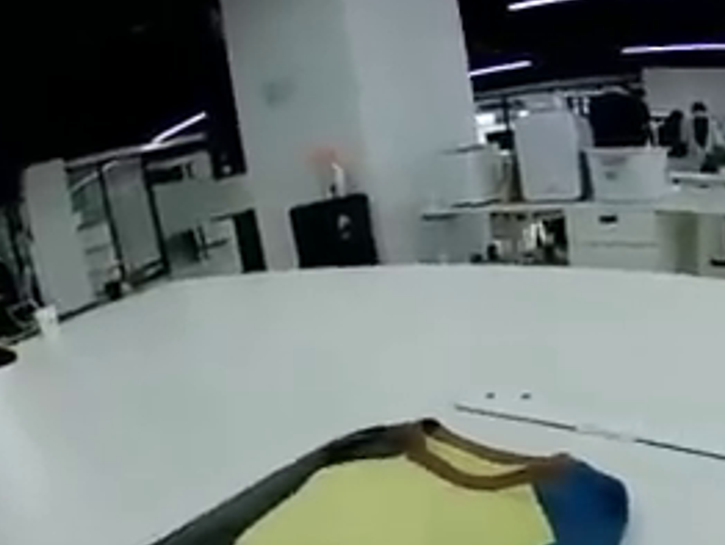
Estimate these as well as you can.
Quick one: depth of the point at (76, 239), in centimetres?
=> 594.3
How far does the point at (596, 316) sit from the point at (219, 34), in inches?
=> 141.7
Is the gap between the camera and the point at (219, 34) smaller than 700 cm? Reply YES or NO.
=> YES
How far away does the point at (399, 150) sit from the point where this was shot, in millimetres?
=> 3050
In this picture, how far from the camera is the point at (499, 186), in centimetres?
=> 271.0
